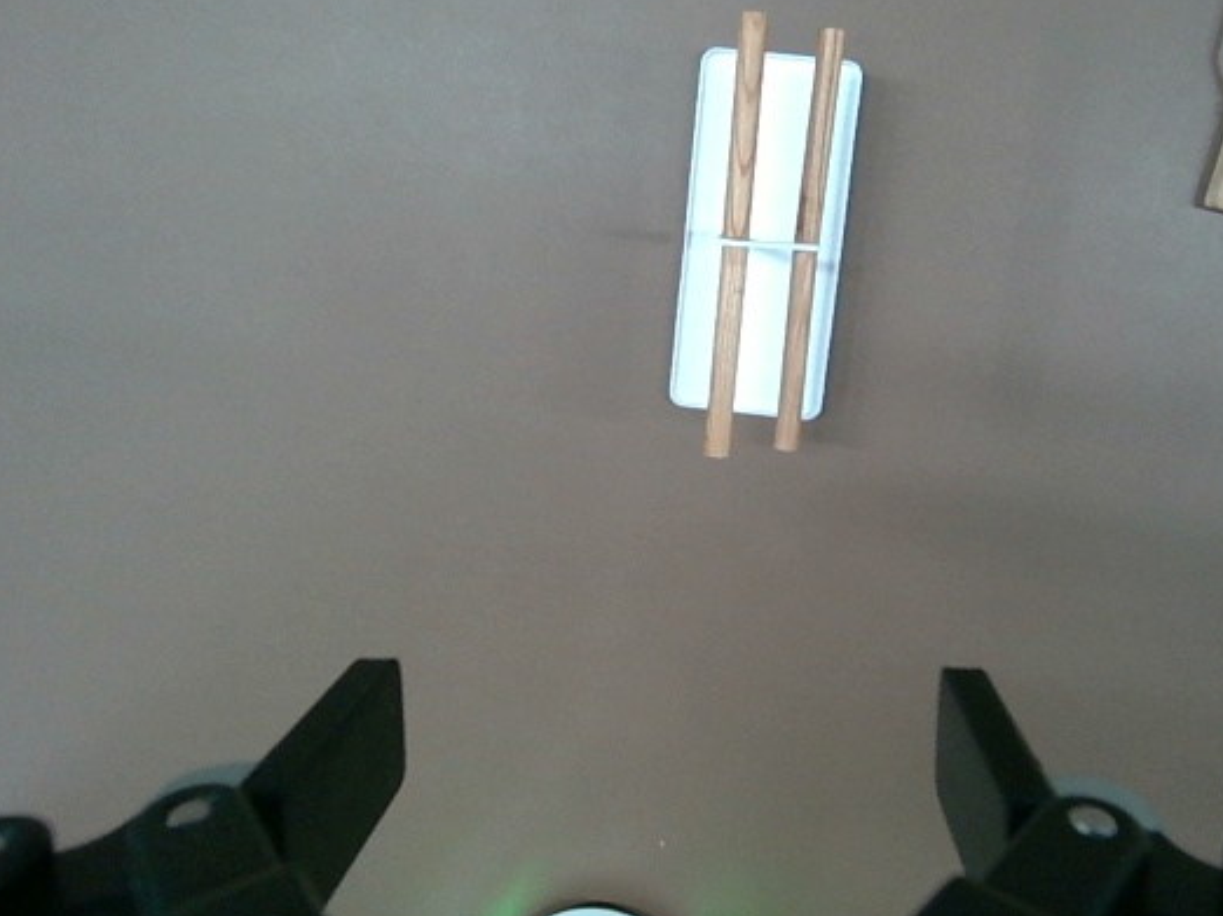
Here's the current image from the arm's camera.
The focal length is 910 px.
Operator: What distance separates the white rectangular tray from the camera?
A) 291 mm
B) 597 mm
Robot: B
